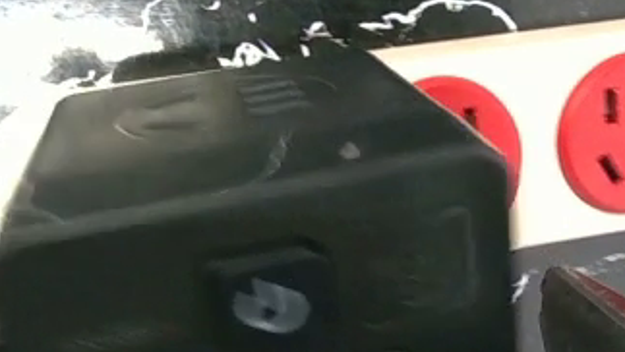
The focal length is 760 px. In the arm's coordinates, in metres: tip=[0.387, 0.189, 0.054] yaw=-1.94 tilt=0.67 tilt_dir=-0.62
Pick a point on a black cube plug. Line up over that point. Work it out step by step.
Black cube plug: at (250, 283)
Where the gripper would land: (319, 284)
Gap right in the picture ≈ -0.018 m
Gap up in the picture ≈ 0.023 m
Picture right, in the arm's axes = (cos(yaw), sin(yaw)) = (cos(-1.94), sin(-1.94)) = (-0.361, -0.933)
Picture up, in the arm's axes = (-sin(yaw), cos(yaw)) = (0.933, -0.361)
Move = gap right × picture right + gap up × picture up = -0.018 × (-0.361, -0.933) + 0.023 × (0.933, -0.361) = (0.028, 0.008) m
Target = tip + move = (0.387, 0.189) + (0.028, 0.008) = (0.415, 0.197) m
Length of the move = √(0.028² + 0.008²) = 0.029 m
Lined up to begin with (within 0.02 m)? 0.029 ≥ 0.02, so no
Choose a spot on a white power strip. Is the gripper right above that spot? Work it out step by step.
White power strip: at (535, 70)
Where the gripper would land: (319, 284)
Gap right in the picture ≈ 0.051 m
Gap up in the picture ≈ 0.040 m
Picture right, in the arm's axes = (cos(yaw), sin(yaw)) = (cos(-1.94), sin(-1.94)) = (-0.361, -0.933)
Picture up, in the arm's axes = (-sin(yaw), cos(yaw)) = (0.933, -0.361)
Move = gap right × picture right + gap up × picture up = 0.051 × (-0.361, -0.933) + 0.040 × (0.933, -0.361) = (0.019, -0.062) m
Target = tip + move = (0.387, 0.189) + (0.019, -0.062) = (0.406, 0.127) m
Length of the move = √(0.019² + (-0.062)²) = 0.065 m
Lined up (within 0.02 m)? 0.065 ≥ 0.02, so no
